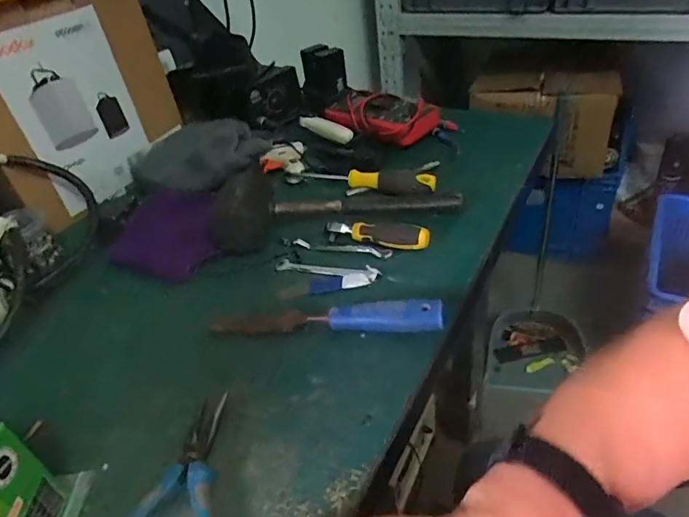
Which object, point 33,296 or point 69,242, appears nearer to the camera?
point 33,296

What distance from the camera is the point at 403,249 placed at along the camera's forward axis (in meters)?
0.543

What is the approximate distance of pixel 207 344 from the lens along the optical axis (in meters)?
0.464

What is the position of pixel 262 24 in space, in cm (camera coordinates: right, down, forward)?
(-29.0, -82.8, 172.9)

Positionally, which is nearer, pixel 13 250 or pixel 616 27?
pixel 13 250

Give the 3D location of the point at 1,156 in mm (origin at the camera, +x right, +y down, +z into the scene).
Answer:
(-419, -125, 597)

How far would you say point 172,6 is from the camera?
3.316ft

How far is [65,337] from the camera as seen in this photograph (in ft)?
1.616

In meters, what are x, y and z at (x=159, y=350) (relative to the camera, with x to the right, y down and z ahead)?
(-0.177, 0.088, 0.468)

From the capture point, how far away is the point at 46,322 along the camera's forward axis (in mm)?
507

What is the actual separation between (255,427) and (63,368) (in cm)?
21.1

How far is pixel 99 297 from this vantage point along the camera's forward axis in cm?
52.7

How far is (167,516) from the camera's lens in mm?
346

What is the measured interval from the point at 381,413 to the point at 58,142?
0.549 m

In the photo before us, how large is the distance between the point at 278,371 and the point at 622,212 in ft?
5.398

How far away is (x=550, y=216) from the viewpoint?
1.603 metres

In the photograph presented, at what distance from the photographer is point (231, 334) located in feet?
1.544

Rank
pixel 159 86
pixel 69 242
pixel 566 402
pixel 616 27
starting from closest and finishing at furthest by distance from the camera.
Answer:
1. pixel 566 402
2. pixel 69 242
3. pixel 159 86
4. pixel 616 27

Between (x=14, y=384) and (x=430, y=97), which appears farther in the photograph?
(x=430, y=97)

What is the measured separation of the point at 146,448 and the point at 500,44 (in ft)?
5.094

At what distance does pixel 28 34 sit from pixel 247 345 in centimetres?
46.3

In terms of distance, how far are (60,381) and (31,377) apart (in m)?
0.029

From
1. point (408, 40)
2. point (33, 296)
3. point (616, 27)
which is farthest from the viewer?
point (408, 40)
